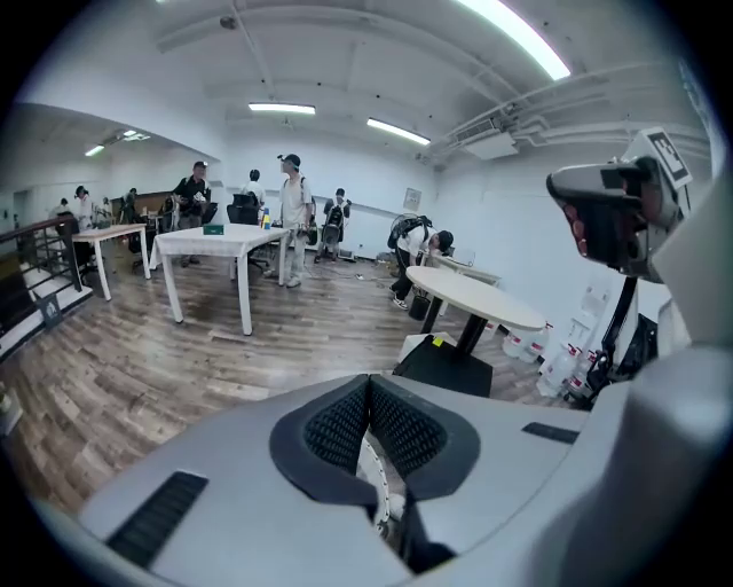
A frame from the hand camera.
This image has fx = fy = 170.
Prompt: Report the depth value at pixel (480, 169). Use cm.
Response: The depth is 313.3 cm.

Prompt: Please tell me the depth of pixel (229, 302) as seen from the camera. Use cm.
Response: I'd estimate 169.2 cm.

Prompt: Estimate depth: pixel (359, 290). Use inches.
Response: Around 113.6 in.

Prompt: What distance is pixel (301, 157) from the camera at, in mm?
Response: Depth: 3884 mm.

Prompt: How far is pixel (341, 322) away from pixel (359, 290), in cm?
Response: Around 110.0 cm, point to point.

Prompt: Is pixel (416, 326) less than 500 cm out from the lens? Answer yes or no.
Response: yes

